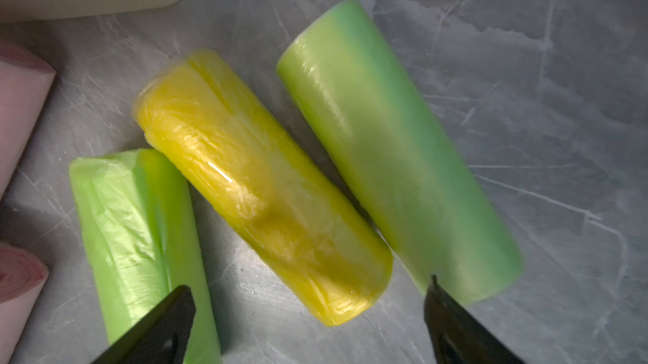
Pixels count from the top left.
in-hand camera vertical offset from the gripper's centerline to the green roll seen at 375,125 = 0.051 meters up.
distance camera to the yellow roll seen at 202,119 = 0.107 meters.
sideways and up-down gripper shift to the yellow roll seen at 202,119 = 0.045 meters left, 0.053 meters up.
